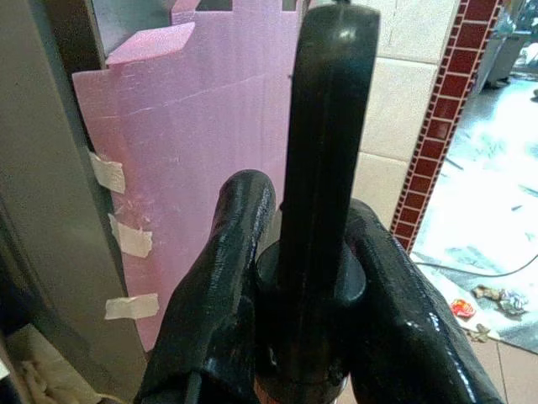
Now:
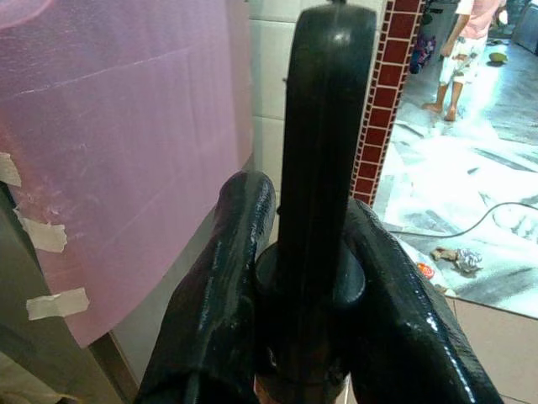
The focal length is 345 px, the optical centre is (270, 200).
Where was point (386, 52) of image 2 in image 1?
[444, 86]
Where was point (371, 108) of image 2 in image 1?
[424, 139]
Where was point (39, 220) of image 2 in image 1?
[132, 226]
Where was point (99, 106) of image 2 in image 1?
[193, 124]
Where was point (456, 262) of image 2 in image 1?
[499, 302]
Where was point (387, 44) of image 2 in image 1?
[445, 78]
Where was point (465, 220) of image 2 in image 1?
[511, 260]
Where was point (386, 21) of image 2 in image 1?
[446, 56]
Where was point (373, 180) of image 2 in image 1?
[419, 211]
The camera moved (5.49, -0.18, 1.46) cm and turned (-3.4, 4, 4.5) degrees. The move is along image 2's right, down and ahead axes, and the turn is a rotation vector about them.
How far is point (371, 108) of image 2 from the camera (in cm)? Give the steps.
Match in image 1: (424, 139)
Lens distortion: small
Corrected for the turn = (424, 139) rotated by (3.4, -4, -4.5) degrees = (392, 109)
Disparity in x = 392 − 371 = 21 px
Pixels from centre = 392 − 270 = 122 px
Depth = (focal length × move right − pixels from centre × move ahead) / disparity = (345 × 5.49 − 122 × 1.46) / 21 = (1894.05 − 178.12) / 21 = 1715.93 / 21 = 81.7 cm
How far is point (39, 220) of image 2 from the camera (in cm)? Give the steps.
Match in image 1: (132, 226)
Lens distortion: small
Corrected for the turn = (132, 226) rotated by (3.4, -4, -4.5) degrees = (106, 218)
Disparity in x = 106 − 39 = 67 px
Pixels from centre = 106 − 270 = -164 px
Depth = (focal length × move right − pixels from centre × move ahead) / disparity = (345 × 5.49 − (-164) × 1.46) / 67 = (1894.05 − (-239.44)) / 67 = 2133.49 / 67 = 31.8 cm
